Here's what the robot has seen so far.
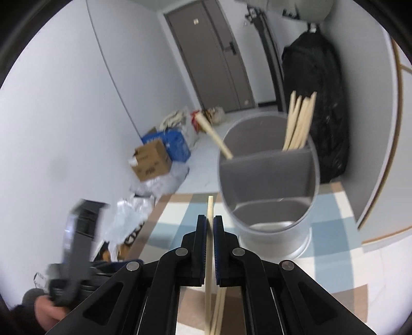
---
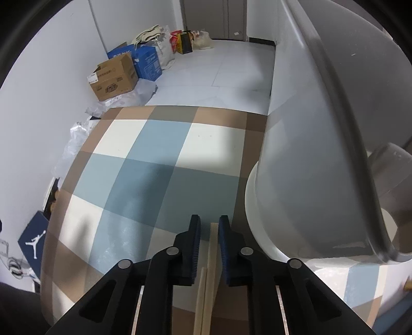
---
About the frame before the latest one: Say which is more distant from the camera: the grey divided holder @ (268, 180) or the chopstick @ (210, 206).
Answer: grey divided holder
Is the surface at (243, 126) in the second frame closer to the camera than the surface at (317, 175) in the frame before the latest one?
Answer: No
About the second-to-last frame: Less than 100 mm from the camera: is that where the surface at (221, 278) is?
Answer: Yes
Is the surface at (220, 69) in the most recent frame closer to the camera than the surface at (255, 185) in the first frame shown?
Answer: No
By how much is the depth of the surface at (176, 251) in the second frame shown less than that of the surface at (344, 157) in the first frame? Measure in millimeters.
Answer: 229
